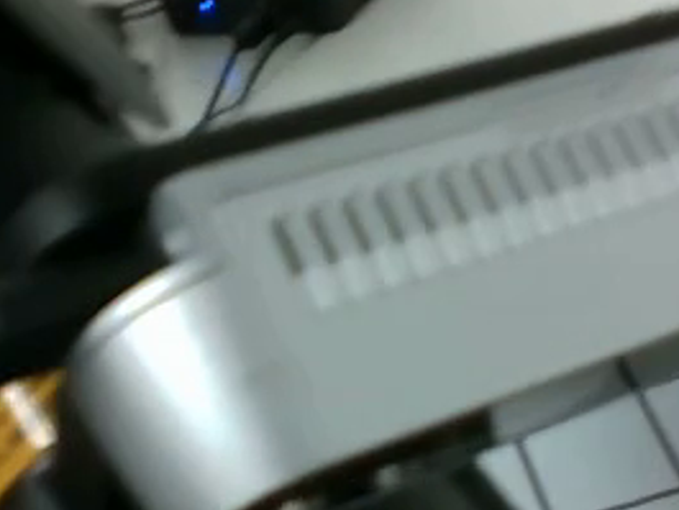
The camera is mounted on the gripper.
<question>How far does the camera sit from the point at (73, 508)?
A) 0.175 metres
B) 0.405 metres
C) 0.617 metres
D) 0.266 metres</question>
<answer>A</answer>
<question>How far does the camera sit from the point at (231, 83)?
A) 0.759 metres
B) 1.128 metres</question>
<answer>A</answer>
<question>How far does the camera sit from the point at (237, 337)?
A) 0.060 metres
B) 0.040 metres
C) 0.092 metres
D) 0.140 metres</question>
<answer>D</answer>
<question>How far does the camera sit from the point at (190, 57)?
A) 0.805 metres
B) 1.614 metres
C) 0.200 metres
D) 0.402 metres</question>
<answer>A</answer>
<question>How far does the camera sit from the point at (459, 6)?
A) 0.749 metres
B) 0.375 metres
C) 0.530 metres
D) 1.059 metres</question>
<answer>A</answer>
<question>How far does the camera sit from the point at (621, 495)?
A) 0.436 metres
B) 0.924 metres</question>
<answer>A</answer>
